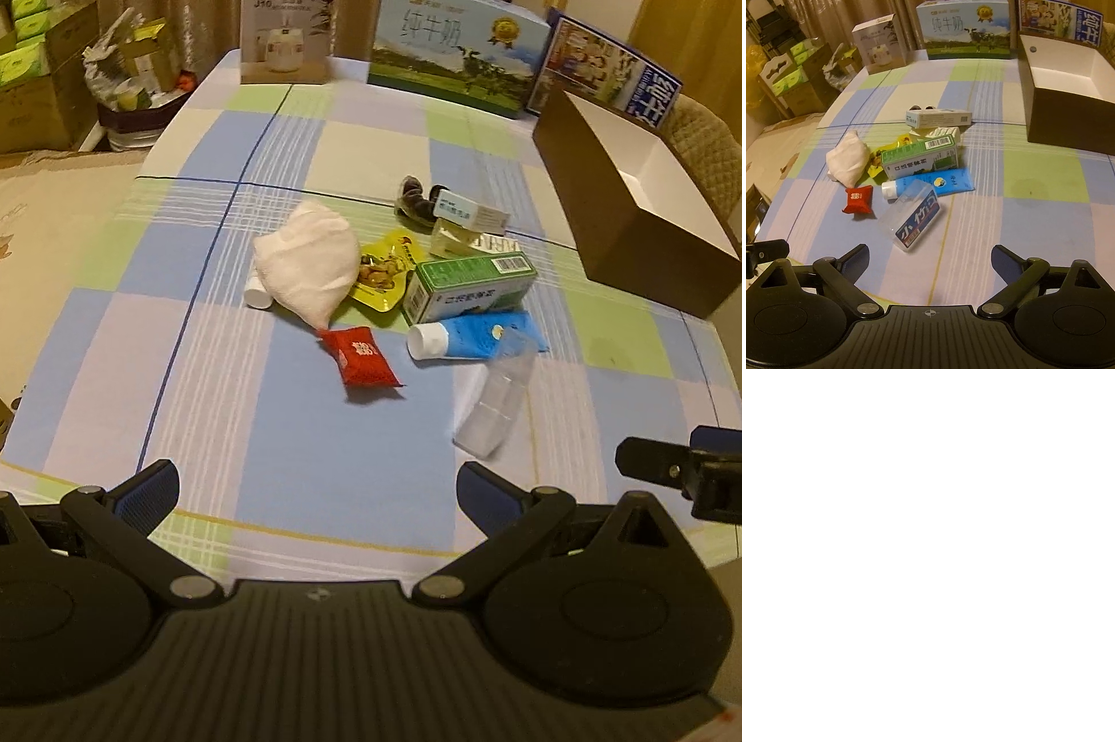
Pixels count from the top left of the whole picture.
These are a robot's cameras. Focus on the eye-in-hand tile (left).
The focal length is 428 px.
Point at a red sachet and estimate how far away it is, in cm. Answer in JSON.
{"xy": [360, 357], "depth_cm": 29.8}
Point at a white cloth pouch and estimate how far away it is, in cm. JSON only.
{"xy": [308, 268], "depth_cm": 31.8}
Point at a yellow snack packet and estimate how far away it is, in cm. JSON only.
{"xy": [383, 268], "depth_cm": 35.6}
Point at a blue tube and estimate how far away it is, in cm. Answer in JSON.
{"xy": [473, 334], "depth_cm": 33.6}
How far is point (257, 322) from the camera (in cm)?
34.0
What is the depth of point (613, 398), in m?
0.34
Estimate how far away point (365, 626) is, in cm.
5.2
